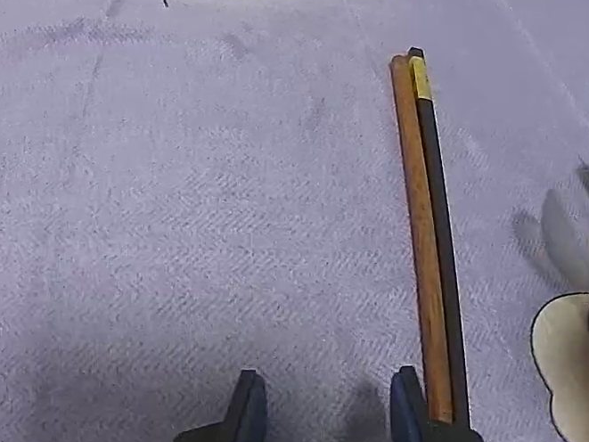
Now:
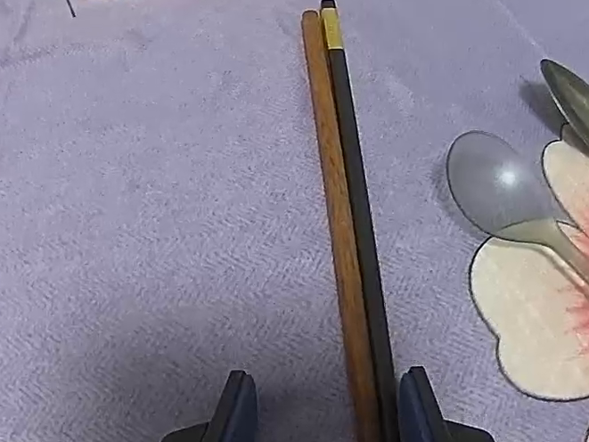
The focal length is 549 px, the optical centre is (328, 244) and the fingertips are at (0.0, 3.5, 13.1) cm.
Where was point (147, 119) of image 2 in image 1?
[245, 129]
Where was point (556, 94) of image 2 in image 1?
out of view
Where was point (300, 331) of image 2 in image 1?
[386, 363]
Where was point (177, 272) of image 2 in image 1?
[271, 286]
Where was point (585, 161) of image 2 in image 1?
out of view
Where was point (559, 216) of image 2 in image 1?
out of view
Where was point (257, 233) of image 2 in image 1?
[349, 262]
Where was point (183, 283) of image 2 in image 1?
[276, 299]
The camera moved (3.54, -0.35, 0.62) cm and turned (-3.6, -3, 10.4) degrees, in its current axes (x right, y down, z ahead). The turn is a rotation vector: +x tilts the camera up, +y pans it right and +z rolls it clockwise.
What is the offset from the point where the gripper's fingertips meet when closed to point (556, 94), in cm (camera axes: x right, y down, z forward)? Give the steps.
Match in image 1: out of view, so can't triangulate
Depth by eye ≈ 19.2 cm
Right of the camera ≈ 8.7 cm
Down from the camera ≈ -5.8 cm
From the fingertips = (right, down, depth) − fingertips = (8.7, -5.8, 19.2) − (0.0, 3.5, 13.1) = (8.7, -9.3, 6.1) cm
If I closed now, would that point be between the fingertips? no
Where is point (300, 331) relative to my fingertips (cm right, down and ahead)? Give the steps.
Match in image 1: (386, 363)
Lens distortion: small
Without the rotation = (386, 363) rotated by (3.6, 3, -10.4) degrees = (432, 313)
Parallax in x = 432 − 300 = 132 px
Pixels from centre = 432 − 328 = 104 px
Depth = (focal length × move right − pixels from centre × move ahead) ÷ parallax = (549 × 3.54 − 104 × 0.62) ÷ 132 = (1943.46 − 64.48) ÷ 132 = 1878.98 ÷ 132 = 14.2 cm
Right of the camera = (x − centre x) × depth ÷ focal length = (300 − 328) × 14.2 ÷ 549 = -0.7 cm
Down from the camera = (y − centre y) × depth ÷ focal length = (331 − 244) × 14.2 ÷ 549 = 2.3 cm
From the fingertips = (right, down, depth) − fingertips = (-0.7, 2.3, 14.2) − (0.0, 3.5, 13.1) = (-0.7, -1.2, 1.1) cm
If I closed now, would that point be between the fingertips? maybe
